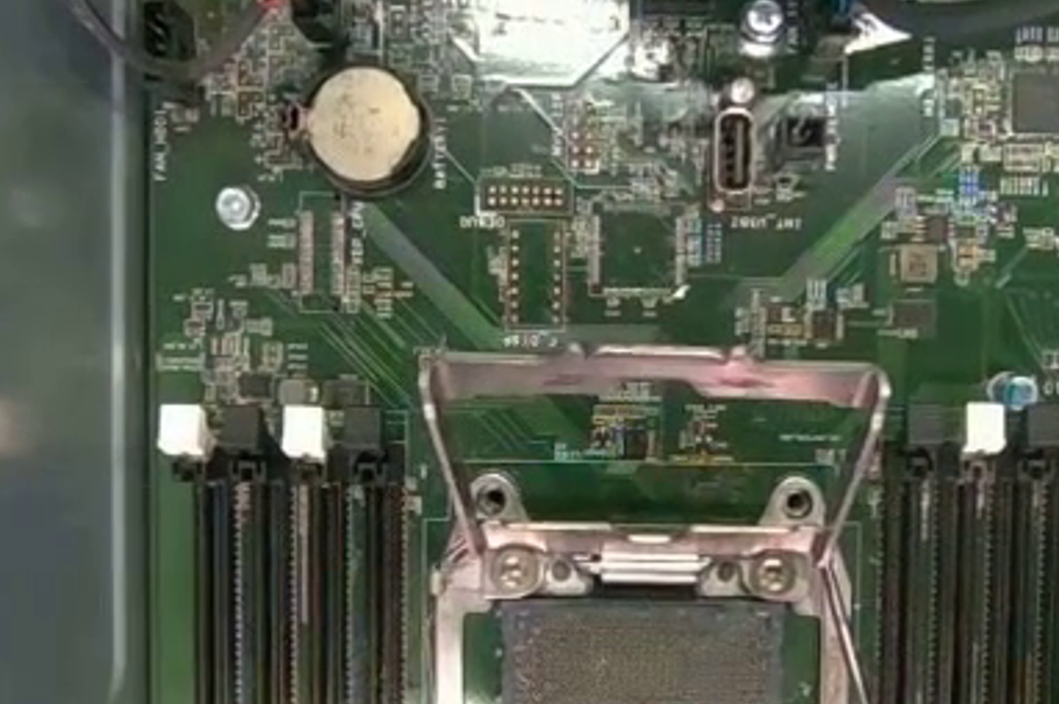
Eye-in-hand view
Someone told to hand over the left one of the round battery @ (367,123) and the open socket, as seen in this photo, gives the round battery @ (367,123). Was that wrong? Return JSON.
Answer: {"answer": "no"}
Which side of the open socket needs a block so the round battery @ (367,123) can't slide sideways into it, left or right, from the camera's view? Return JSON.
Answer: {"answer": "left"}
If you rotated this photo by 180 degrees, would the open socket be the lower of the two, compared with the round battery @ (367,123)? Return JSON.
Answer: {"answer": "no"}
